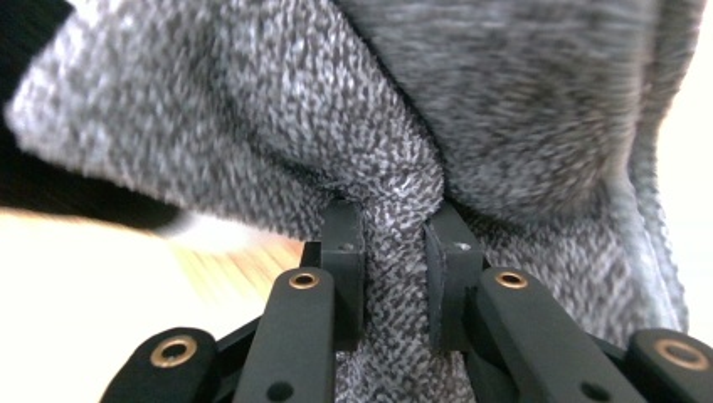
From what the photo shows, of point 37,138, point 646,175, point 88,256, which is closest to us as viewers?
point 37,138

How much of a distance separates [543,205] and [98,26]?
0.342 ft

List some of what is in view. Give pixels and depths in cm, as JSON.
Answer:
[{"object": "grey knit", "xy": [396, 220], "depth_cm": 8.6}]

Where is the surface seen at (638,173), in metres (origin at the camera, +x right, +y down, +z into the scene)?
(0.075, -0.007, 0.096)

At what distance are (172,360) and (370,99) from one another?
0.061 m

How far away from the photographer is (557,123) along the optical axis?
7.9cm

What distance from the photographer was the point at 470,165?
9.1 cm

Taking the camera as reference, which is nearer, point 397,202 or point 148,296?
point 397,202

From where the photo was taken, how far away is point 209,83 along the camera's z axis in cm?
7.6

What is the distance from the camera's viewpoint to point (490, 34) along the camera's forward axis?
0.068m

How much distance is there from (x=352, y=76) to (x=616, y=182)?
7.4 centimetres

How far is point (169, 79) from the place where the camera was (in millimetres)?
72

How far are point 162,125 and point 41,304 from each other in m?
0.192

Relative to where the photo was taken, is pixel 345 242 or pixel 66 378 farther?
pixel 66 378

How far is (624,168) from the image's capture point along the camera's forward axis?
0.093 m

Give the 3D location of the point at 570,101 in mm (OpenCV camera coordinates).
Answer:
(45, -21, 76)

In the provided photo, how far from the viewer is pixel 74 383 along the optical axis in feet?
0.544

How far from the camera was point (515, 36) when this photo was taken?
0.068 meters
